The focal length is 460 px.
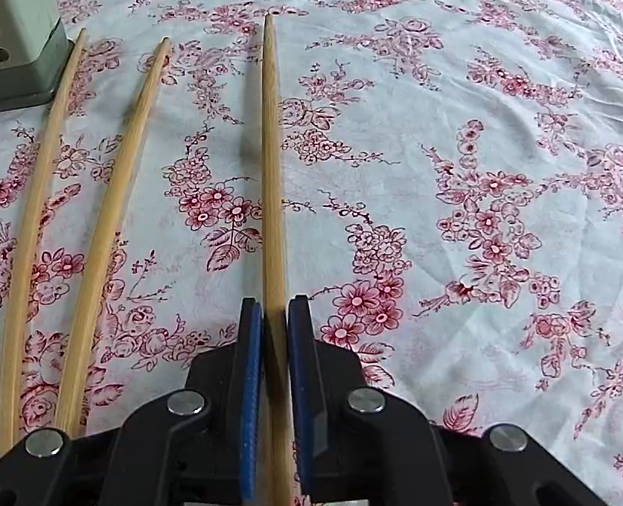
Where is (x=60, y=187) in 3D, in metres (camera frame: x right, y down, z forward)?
(-0.095, -0.023, 0.155)

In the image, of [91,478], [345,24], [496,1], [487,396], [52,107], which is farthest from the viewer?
[496,1]

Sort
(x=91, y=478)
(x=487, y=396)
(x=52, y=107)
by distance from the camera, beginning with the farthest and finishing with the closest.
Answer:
(x=52, y=107)
(x=487, y=396)
(x=91, y=478)

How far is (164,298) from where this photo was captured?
13.3 cm

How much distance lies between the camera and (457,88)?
0.656ft

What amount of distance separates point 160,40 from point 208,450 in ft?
0.698

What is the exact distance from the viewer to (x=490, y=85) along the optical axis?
20.4 centimetres

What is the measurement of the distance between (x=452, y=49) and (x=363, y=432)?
0.696 ft

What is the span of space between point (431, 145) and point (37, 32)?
7.26 inches

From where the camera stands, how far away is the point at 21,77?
172mm

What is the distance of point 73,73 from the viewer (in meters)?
0.191

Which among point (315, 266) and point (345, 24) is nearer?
point (315, 266)

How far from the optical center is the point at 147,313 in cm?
13.0

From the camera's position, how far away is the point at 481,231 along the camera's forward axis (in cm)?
15.1

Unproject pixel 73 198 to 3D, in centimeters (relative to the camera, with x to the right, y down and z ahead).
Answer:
(-8.8, -1.9, 15.3)

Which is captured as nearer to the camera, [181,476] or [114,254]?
[181,476]

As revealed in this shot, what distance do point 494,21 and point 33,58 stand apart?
10.33 inches

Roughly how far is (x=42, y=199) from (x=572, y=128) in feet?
0.763

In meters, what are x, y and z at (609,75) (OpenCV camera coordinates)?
(0.182, -0.098, 0.218)

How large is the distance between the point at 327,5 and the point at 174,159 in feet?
0.481

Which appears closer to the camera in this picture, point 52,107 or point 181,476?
point 181,476

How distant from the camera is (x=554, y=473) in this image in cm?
5.9

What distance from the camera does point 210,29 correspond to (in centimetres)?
22.1
